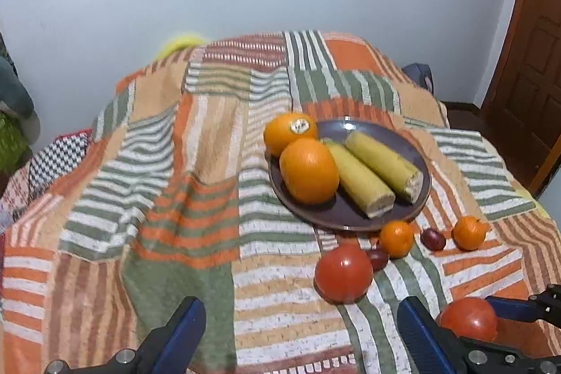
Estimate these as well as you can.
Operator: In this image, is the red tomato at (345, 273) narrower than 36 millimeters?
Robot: nope
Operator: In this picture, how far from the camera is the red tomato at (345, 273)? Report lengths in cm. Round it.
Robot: about 20 centimeters
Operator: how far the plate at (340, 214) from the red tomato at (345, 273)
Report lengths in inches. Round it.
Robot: about 4 inches
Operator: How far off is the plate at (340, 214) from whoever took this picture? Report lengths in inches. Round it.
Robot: about 11 inches
